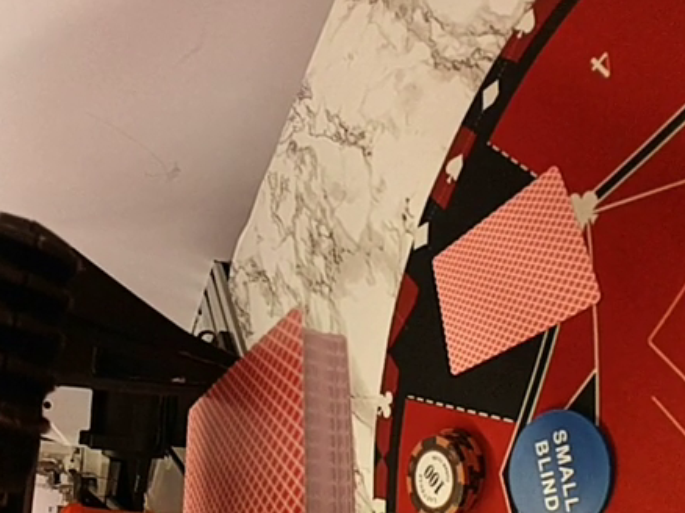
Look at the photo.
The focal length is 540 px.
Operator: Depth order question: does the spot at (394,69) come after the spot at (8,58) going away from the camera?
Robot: No
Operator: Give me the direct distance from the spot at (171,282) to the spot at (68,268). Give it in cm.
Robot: Around 64.4 cm
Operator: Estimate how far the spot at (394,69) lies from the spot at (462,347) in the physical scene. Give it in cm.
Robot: Around 20.3 cm
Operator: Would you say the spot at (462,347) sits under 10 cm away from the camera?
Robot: No
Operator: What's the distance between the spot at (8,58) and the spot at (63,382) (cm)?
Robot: Around 44.6 cm
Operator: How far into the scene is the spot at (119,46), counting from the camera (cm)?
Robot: Around 48.5 cm
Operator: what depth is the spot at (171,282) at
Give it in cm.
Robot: Around 67.4 cm
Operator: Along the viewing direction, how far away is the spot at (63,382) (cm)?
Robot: Around 16.8 cm
